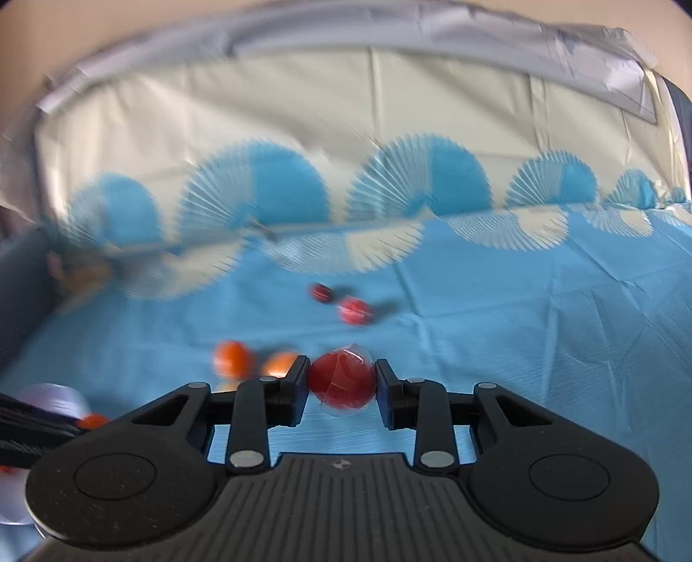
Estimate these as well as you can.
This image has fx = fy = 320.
Operator: Work out whether the spot at pixel (400,298) or the red fruit located at (342,380) is the more distant one.
Robot: spot at pixel (400,298)
Operator: Work out whether the spot at pixel (533,260) or the spot at pixel (169,217) is the more distant one.
Robot: spot at pixel (169,217)
Operator: Work out whether the spot at pixel (586,107) or the spot at pixel (341,394) is the more distant one.
Robot: spot at pixel (586,107)
Operator: Work out whether the spot at pixel (147,84) or the spot at pixel (589,402) is the more distant one.
Robot: spot at pixel (147,84)
Operator: What is the distance between the spot at pixel (589,402) and the red fruit located at (342,380), measured point to point, in cm?
Robot: 24.7
